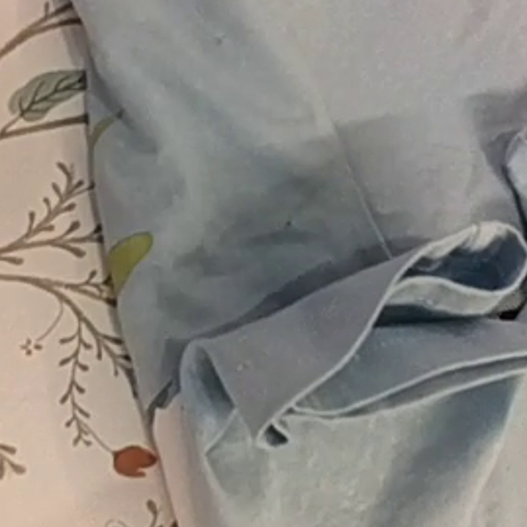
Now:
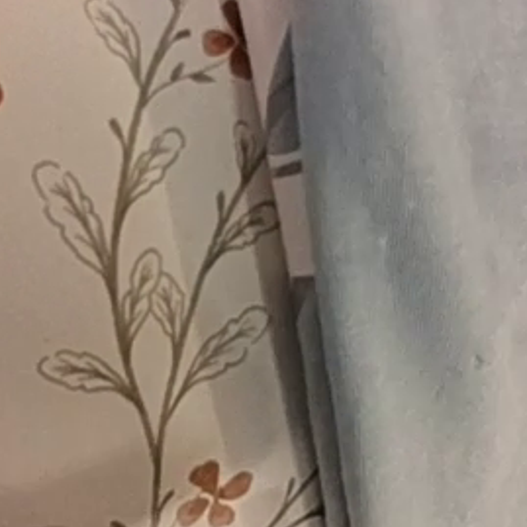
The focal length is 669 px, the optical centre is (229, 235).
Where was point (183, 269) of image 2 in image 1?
out of view
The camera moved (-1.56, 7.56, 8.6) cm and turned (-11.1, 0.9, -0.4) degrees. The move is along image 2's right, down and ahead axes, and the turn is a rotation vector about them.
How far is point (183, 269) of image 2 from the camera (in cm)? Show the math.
Same point in image 1: out of view, so can't triangulate
Estimated depth ≈ 10.1 cm
